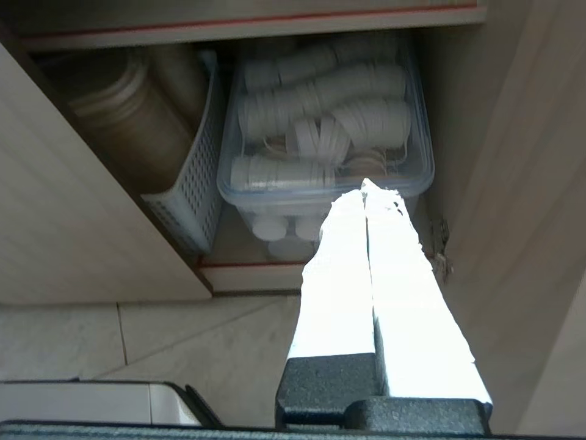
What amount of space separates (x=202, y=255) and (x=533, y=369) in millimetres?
595

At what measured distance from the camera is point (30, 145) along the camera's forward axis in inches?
16.34

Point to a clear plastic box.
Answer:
(325, 140)

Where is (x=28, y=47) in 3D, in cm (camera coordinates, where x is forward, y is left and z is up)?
(45.5, 28.6, 18.7)

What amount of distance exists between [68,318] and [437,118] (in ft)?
2.632

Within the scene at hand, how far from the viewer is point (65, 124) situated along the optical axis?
39.0 cm

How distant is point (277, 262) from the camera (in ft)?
2.353

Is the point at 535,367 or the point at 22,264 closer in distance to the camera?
the point at 535,367

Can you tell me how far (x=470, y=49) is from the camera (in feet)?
1.331

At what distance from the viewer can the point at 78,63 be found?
1.818 feet

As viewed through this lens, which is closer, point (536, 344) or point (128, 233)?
point (536, 344)

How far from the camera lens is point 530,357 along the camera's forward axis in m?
0.318

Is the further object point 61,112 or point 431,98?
point 431,98

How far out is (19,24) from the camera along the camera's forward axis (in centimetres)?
45.9

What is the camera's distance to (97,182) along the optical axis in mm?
464

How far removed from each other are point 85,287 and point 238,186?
14.49 inches

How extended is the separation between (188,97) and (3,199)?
315 millimetres

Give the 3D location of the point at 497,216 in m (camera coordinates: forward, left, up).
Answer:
(0.367, -0.201, 0.004)
